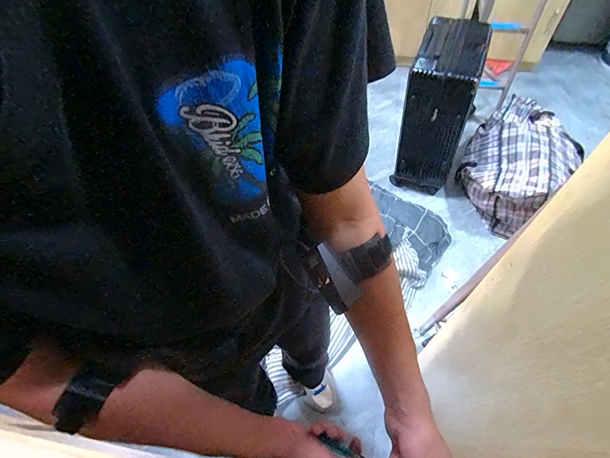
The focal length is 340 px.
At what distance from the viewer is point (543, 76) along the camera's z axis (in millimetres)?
2215

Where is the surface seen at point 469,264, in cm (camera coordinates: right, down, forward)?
(73.1, 15.7, 142.4)

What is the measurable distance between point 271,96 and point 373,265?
0.635 feet

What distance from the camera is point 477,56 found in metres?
1.222

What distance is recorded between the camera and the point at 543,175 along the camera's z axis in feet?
4.245

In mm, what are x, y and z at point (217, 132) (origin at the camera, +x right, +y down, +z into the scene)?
(-54, -61, 224)

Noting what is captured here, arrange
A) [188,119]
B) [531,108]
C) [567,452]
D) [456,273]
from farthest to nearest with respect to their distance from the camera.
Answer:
[531,108], [456,273], [567,452], [188,119]

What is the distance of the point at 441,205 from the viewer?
161.1 centimetres

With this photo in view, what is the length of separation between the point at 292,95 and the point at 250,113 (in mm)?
34

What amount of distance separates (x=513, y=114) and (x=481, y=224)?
1.845ft

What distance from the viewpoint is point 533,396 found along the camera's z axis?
0.317 metres

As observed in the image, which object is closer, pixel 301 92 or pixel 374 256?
pixel 301 92

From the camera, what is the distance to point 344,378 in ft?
4.155

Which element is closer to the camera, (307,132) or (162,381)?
(307,132)

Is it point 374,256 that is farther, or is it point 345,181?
point 374,256

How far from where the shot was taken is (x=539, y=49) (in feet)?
6.382

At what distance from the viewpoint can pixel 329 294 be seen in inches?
12.92

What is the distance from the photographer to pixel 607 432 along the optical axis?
0.207 m

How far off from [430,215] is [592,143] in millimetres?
1277

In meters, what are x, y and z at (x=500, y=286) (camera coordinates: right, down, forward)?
(0.325, 0.095, 0.525)

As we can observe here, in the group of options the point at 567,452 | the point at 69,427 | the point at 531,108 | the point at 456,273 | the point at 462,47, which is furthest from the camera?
the point at 531,108

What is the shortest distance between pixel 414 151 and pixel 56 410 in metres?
1.542

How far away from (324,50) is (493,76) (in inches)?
78.76
